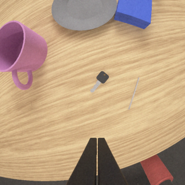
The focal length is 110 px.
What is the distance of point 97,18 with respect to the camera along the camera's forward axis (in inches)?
7.42

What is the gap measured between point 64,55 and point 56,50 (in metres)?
0.022

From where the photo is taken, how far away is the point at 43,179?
0.275m

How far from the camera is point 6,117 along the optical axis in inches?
9.45

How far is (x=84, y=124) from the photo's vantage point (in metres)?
0.234

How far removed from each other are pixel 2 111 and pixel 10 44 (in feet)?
0.612

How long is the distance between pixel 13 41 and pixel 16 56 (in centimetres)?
4.3

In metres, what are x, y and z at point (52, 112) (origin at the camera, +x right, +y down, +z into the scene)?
(-0.088, 0.044, 0.232)

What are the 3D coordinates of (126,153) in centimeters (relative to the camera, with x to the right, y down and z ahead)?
(8.7, 15.5, 24.4)

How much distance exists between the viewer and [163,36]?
19.7 cm

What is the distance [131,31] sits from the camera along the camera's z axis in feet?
0.656

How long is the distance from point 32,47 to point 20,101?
5.80 inches

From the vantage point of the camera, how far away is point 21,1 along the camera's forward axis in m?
0.189

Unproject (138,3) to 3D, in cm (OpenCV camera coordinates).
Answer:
(9.2, -18.0, 15.7)

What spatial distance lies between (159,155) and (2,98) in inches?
71.27

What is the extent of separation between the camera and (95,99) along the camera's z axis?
0.224 metres

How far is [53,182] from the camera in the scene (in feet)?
4.458
